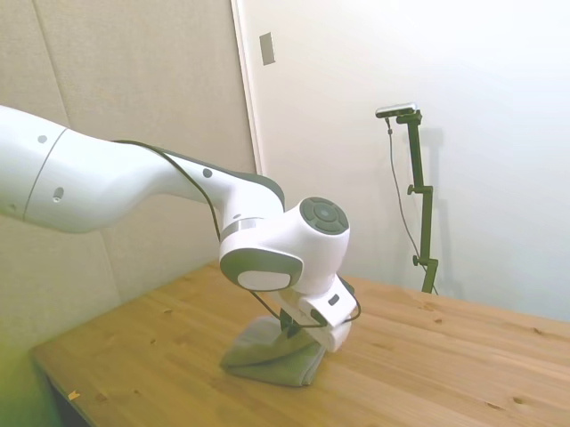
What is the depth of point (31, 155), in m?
0.328
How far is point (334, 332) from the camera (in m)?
0.536
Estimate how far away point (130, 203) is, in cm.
39.4
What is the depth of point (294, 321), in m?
0.638
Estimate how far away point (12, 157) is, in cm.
32.1
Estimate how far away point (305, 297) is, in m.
0.524
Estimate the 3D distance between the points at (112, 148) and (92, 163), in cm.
4.1
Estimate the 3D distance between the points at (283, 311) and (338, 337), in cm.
13.7
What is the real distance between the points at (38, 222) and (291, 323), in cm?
44.2
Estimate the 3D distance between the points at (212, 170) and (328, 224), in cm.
18.7
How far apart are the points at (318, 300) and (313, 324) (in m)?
0.076
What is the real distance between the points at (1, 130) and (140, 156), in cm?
12.9
